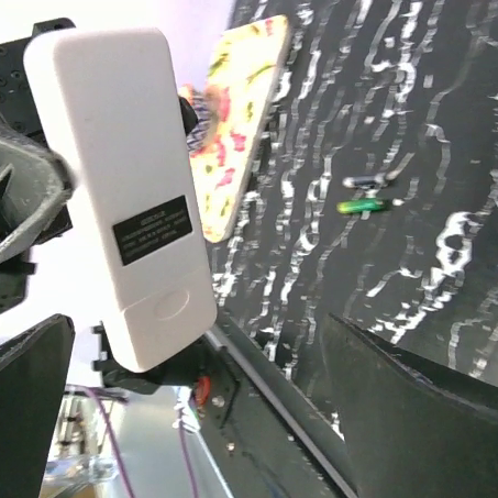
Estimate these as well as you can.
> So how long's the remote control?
12.9 centimeters
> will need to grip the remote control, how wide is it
5.0 centimeters
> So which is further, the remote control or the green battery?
the green battery
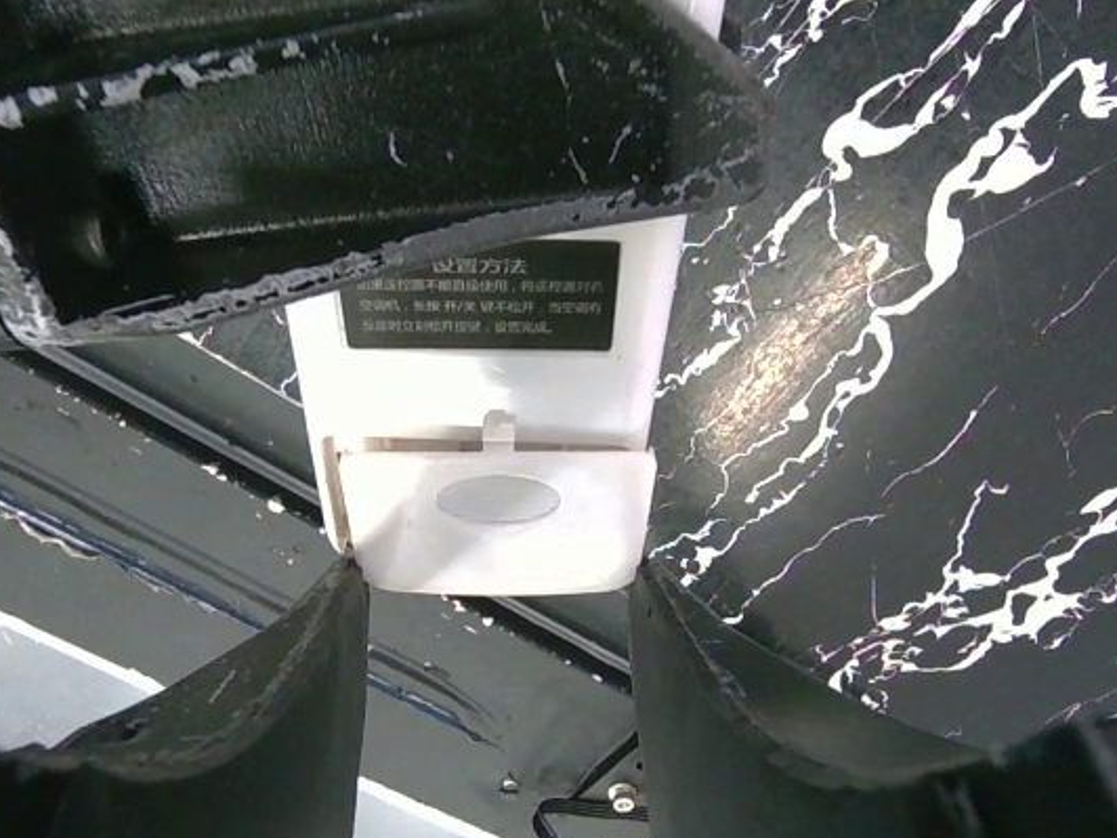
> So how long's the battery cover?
4.8 centimeters
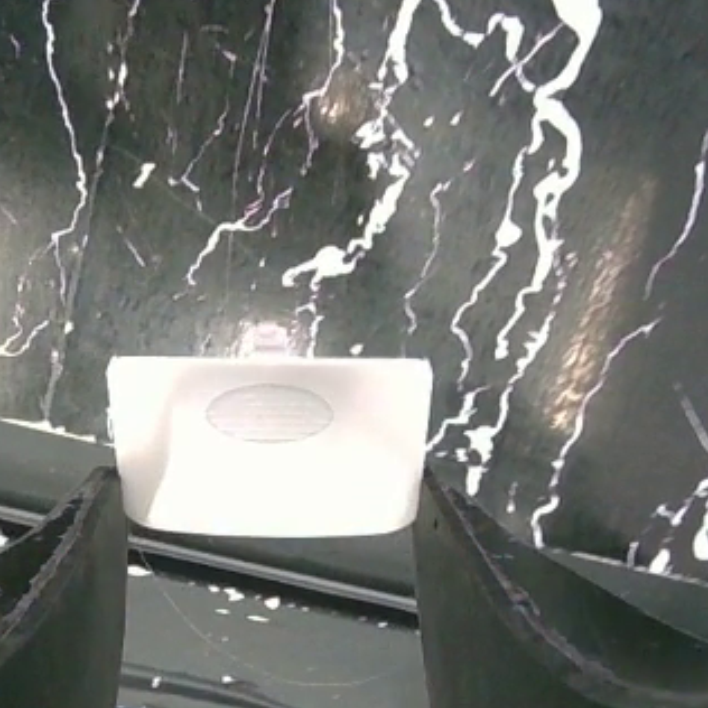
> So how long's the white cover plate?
4.9 centimeters
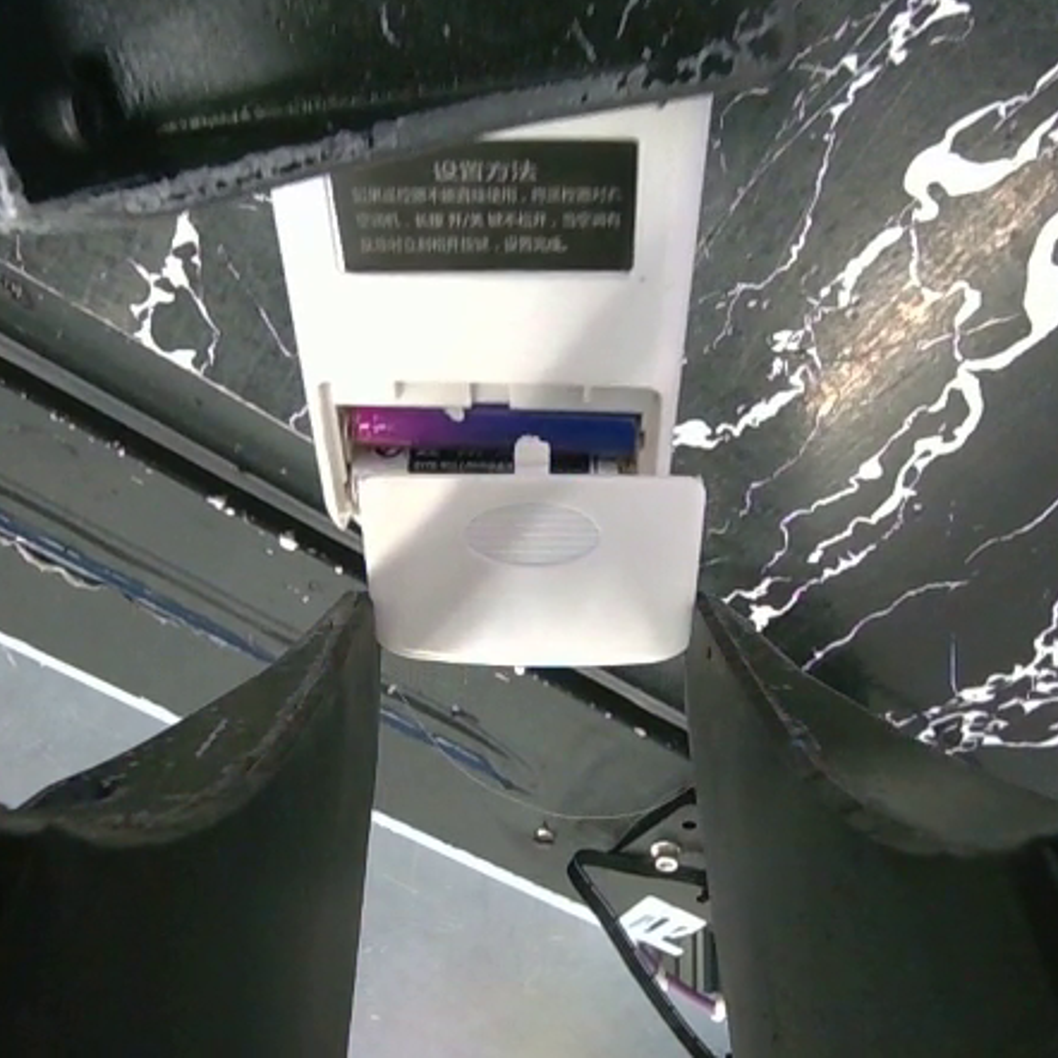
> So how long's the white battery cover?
4.8 centimeters
